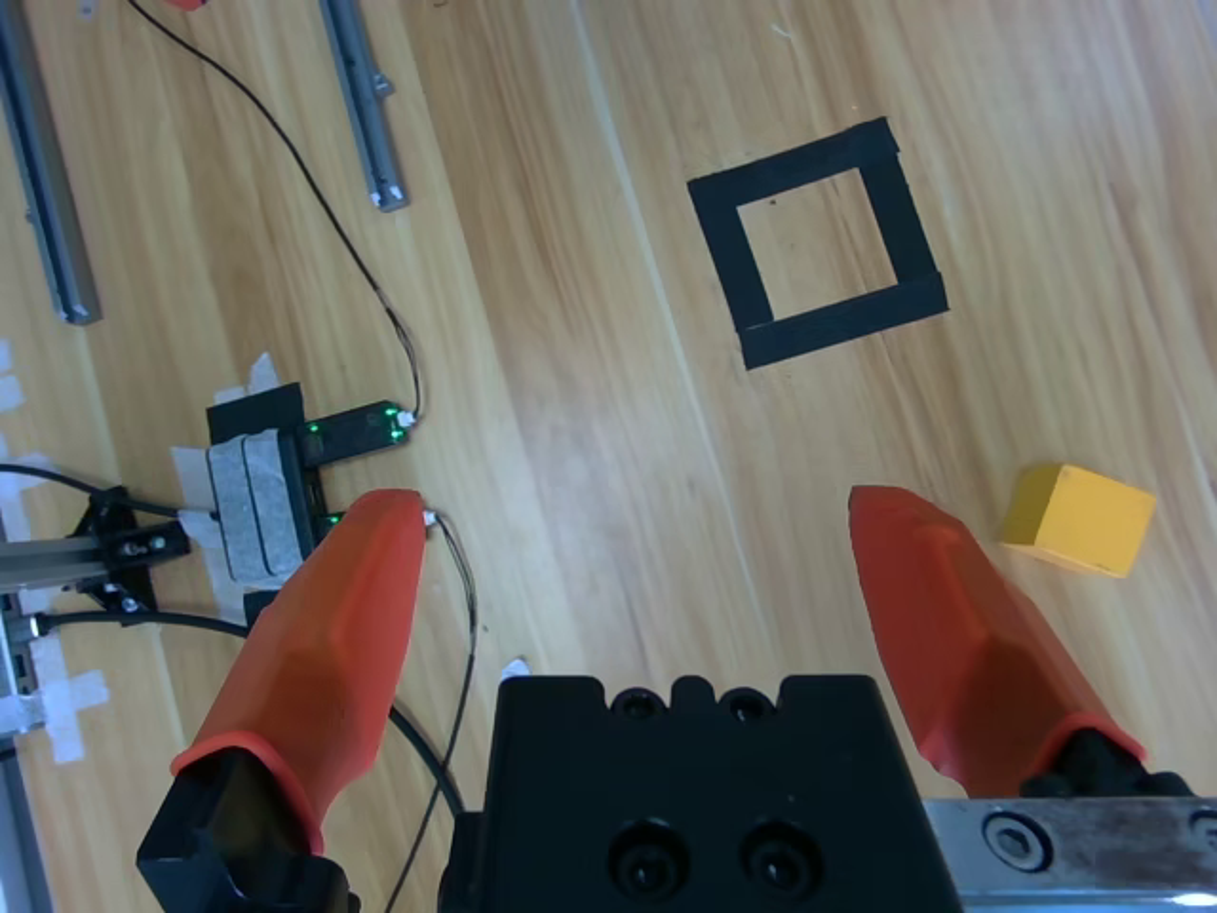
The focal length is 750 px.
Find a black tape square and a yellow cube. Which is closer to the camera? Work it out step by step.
Black tape square: pixel (818, 246), depth ≈ 37.1 cm
Yellow cube: pixel (1079, 520), depth ≈ 31.6 cm
Compare the depths: 31.6 < 37.1
Answer: yellow cube
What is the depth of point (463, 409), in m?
0.389
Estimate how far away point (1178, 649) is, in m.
0.345
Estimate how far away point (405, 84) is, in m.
0.398
